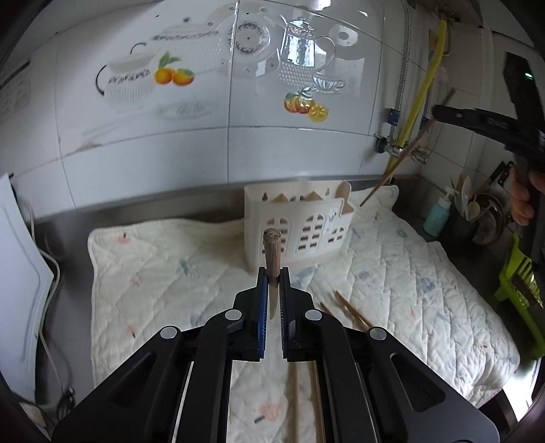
Of pixel [446, 163] and pixel [268, 122], the camera is closer to pixel [268, 122].
From the viewpoint of this photo, pixel [134, 293] is 28cm away.
The image puts pixel [260, 333] at a depth of 7cm.
The real-world distance between pixel [211, 203] and pixel [268, 122] is approximately 18cm.
